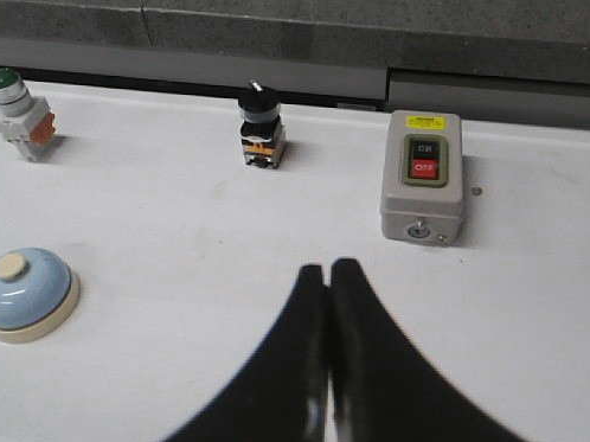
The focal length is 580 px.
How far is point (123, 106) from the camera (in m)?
0.573
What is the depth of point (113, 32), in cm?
54.1
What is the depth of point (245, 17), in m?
0.509
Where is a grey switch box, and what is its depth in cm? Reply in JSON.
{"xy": [421, 196], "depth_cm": 41.1}
